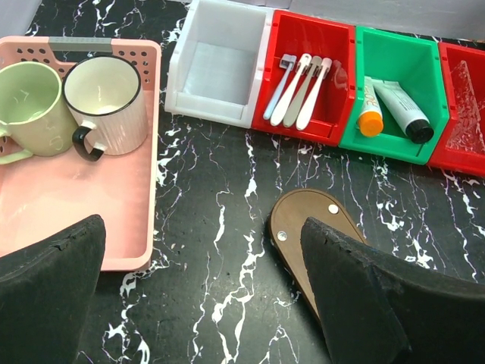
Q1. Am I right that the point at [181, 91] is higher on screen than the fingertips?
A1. yes

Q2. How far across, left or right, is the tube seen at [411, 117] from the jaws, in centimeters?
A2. 26.9 right

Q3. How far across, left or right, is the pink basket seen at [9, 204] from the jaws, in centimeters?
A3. 24.0 left

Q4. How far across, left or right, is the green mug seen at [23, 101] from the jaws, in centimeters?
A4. 22.9 left

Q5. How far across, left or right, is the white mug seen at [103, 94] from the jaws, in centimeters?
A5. 12.7 left

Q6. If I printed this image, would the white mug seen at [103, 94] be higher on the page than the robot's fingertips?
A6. yes

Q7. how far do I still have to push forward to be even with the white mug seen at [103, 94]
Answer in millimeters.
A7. 263

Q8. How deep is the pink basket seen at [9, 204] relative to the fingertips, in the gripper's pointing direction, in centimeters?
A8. 15.4

